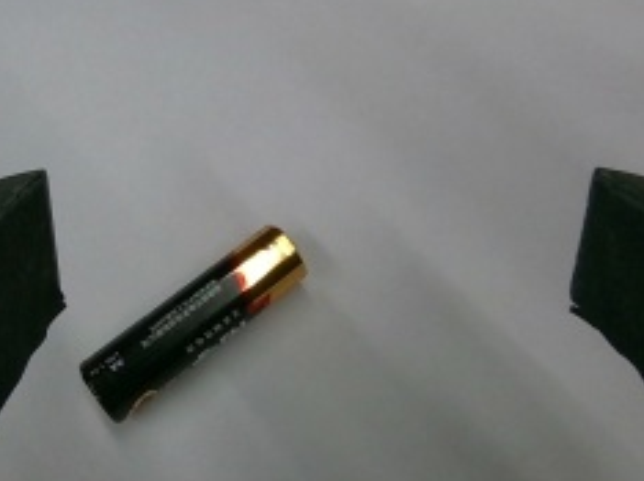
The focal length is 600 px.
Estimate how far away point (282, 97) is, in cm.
16.1
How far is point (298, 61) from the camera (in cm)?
16.7
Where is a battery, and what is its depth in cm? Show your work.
Pixel: (166, 344)
Opposite edges: (97, 395), (294, 245)
Size in the image = √((294 - 97)² + (395 - 245)²) = 248 px
Actual size ≈ 4.8 cm
Depth = focal length · actual size / size in the image = 600 · 4.8 / 248 = 11.6 cm
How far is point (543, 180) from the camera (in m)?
0.144
